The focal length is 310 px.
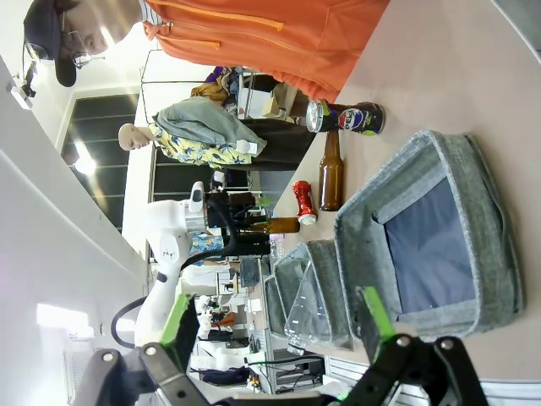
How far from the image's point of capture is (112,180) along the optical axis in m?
4.867

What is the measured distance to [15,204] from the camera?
6.468 ft

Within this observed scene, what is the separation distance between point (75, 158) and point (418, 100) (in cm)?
535.0

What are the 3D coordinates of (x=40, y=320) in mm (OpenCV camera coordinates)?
(-2087, 996, 2051)

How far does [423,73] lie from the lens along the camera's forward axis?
37.9 centimetres

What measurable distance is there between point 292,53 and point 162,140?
4.375ft

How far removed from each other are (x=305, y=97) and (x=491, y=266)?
8.752 ft

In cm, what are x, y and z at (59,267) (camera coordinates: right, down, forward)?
(-220.2, 59.4, 259.0)

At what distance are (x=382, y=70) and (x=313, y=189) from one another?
434 millimetres

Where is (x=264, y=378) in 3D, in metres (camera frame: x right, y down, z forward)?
(-0.062, 1.365, 2.219)

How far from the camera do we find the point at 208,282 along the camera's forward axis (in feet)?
15.613

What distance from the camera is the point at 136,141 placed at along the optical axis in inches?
65.51

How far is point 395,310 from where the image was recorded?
46.3 centimetres

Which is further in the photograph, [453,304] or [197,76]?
[197,76]

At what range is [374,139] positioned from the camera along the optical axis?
20.97 inches

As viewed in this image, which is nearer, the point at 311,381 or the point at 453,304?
the point at 453,304

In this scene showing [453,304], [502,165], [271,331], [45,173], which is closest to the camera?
[502,165]

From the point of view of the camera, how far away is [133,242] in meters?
5.185

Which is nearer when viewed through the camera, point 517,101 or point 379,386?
point 379,386

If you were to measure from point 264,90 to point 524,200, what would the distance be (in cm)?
293.8

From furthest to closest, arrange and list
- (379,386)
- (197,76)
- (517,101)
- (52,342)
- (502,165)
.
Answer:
(197,76), (52,342), (502,165), (517,101), (379,386)

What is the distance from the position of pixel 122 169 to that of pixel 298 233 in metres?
4.877

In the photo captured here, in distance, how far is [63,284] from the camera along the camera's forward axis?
2.601 m
